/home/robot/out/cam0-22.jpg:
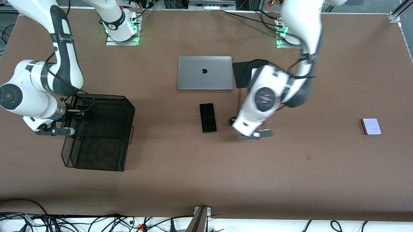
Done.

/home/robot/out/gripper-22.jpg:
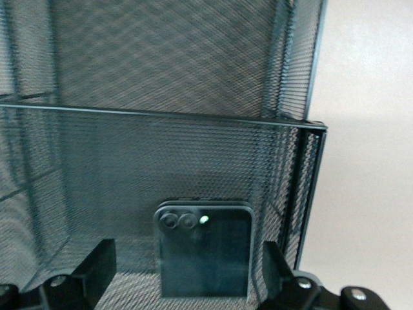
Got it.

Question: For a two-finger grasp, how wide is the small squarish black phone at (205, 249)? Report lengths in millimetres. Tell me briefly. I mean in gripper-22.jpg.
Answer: 73 mm wide.

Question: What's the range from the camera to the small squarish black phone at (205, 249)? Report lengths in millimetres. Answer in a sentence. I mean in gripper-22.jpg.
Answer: That's 187 mm.

